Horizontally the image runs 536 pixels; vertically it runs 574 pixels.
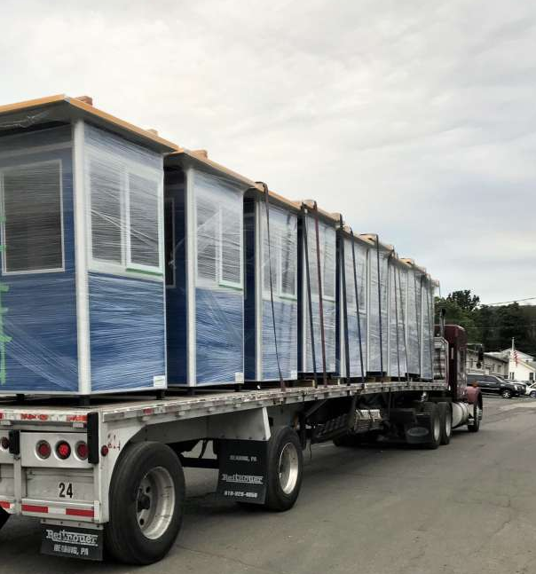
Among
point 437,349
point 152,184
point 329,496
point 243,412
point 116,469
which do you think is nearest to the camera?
point 116,469

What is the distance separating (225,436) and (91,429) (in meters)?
2.85

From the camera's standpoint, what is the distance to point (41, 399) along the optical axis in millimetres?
6715

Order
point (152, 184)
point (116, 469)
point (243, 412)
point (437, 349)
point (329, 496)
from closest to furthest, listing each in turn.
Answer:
point (116, 469)
point (152, 184)
point (243, 412)
point (329, 496)
point (437, 349)

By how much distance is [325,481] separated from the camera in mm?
10548

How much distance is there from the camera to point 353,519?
772cm

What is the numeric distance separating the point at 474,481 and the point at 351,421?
2048 mm

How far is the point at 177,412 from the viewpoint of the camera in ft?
20.4

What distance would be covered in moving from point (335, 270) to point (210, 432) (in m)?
3.61

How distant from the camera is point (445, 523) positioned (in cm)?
758

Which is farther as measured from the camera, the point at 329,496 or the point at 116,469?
the point at 329,496

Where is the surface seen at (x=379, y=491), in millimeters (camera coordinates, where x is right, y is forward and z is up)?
(1530, 9618, -2817)

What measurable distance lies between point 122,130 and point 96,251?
1.11 metres

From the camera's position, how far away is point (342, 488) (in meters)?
9.87

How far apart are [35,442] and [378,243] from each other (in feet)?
25.3

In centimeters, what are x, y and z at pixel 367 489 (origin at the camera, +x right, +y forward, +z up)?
(140, 983, -284)

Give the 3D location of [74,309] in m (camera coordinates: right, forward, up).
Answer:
(-1.55, 5.63, -0.18)

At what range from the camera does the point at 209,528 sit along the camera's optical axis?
23.8 feet

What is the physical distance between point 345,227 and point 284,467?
3.84 m

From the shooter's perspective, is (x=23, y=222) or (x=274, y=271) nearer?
(x=23, y=222)

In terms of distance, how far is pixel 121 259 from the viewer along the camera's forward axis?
19.6 ft

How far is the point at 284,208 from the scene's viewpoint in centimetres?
895

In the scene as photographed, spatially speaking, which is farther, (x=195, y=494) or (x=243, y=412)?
(x=195, y=494)
